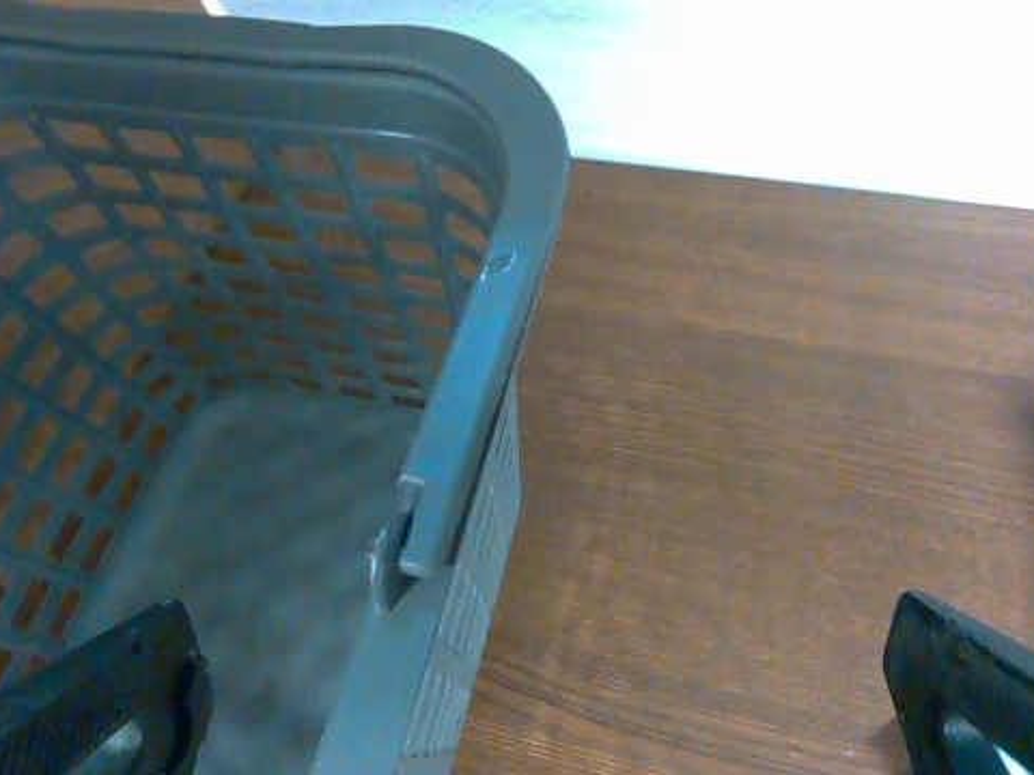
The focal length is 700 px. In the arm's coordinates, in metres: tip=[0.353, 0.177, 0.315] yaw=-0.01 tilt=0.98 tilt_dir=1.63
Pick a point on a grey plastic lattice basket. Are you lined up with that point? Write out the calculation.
Grey plastic lattice basket: at (136, 149)
Going straight down, the gripper lands at: (610, 749)
Gap right in the picture ~ -0.188 m
Gap up in the picture ~ 0.220 m
Picture right, in the arm's axes = (cos(yaw), sin(yaw)) = (cos(-0.01), sin(-0.01)) = (1.000, -0.010)
Picture up, in the arm's axes = (-sin(yaw), cos(yaw)) = (0.010, 1.000)
Move = gap right * picture right + gap up * picture up = -0.188 * (1.000, -0.010) + 0.220 * (0.010, 1.000) = (-0.186, 0.222) m
Goal = tip + move = (0.353, 0.177) + (-0.186, 0.222) = (0.167, 0.399) m
Distance to move = sqrt((-0.186)**2 + 0.222**2) = 0.290 m
Lined up (within 0.02 m)? 0.290 >= 0.02, so no
